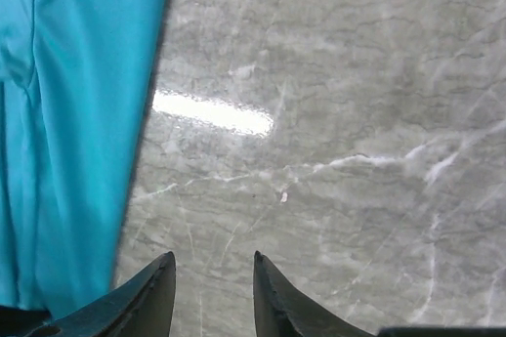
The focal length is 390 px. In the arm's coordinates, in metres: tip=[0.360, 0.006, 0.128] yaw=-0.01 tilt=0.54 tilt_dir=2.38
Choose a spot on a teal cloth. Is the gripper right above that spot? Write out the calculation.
Teal cloth: pixel (35, 69)
Spot straight below the gripper: (293, 160)
Error right in the image ≈ -0.198 m
Error up in the image ≈ 0.044 m
Image right, in the arm's axes = (cos(yaw), sin(yaw)) = (cos(-0.01), sin(-0.01)) = (1.000, -0.010)
Image up, in the arm's axes = (-sin(yaw), cos(yaw)) = (0.010, 1.000)
Move = error right × image right + error up × image up = -0.198 × (1.000, -0.010) + 0.044 × (0.010, 1.000) = (-0.198, 0.046) m
Goal = tip + move = (0.360, 0.006) + (-0.198, 0.046) = (0.162, 0.052) m
Length of the move = √((-0.198)² + 0.046²) = 0.203 m
Lined up (within 0.02 m)? 0.203 ≥ 0.02, so no
